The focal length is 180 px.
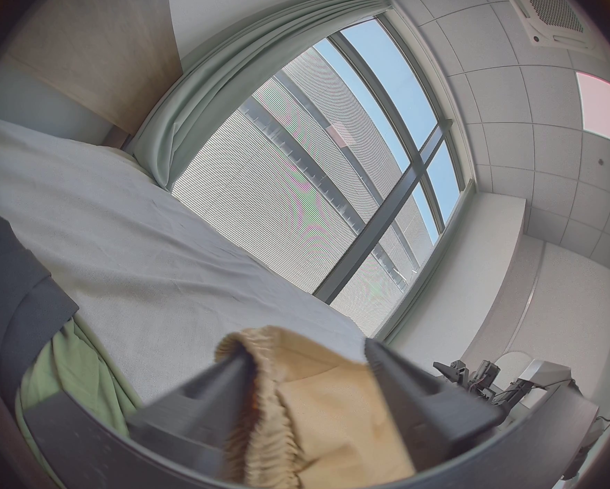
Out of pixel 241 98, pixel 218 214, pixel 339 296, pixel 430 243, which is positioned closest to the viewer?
pixel 241 98

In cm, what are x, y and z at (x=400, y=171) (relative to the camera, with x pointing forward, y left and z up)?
(154.4, -92.0, 71.1)

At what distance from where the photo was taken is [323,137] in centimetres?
112.2

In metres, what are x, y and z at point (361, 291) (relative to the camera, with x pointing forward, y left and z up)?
(1.576, -0.524, -0.430)

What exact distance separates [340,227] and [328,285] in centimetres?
46.9

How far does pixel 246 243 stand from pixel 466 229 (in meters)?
2.605

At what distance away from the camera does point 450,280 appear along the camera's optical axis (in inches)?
67.02

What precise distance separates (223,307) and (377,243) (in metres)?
1.378

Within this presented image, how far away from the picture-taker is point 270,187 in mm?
1050

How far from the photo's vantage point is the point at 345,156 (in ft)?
4.072

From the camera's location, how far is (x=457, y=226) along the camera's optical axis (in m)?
1.925

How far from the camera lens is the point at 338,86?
3.478 feet

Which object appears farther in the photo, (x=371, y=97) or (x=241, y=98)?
(x=371, y=97)

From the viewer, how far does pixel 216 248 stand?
593 mm

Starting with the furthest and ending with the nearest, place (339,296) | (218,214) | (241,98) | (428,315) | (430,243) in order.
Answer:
(430,243), (428,315), (339,296), (218,214), (241,98)

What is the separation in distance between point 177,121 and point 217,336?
0.863 metres

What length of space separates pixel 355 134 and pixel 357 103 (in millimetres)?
267

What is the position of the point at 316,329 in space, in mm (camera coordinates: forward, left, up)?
(600, -40, -304)

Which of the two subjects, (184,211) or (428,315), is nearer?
(184,211)

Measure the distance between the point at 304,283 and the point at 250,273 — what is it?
0.782 m

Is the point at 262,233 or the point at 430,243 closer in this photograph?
the point at 262,233

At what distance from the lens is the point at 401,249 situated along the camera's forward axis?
66.92 inches

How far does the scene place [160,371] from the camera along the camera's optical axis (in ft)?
0.387
